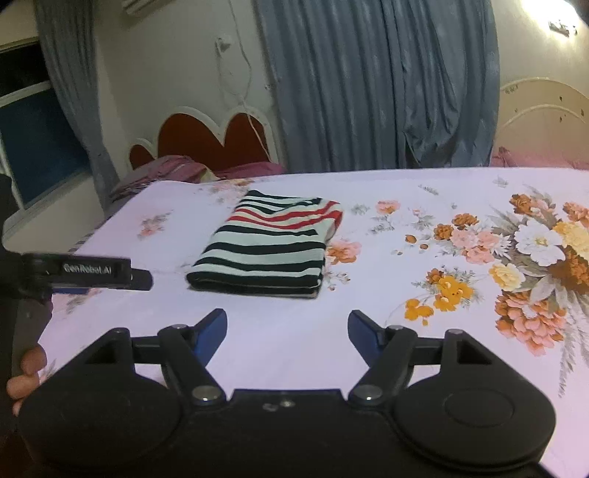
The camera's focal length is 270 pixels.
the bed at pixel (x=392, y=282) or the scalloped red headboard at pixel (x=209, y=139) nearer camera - the bed
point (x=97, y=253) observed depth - 58.8 cm
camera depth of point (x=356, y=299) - 33.5 cm
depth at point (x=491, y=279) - 29.9 cm
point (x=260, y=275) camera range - 38.9 cm
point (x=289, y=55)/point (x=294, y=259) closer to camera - point (x=294, y=259)
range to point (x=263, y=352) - 29.5 cm
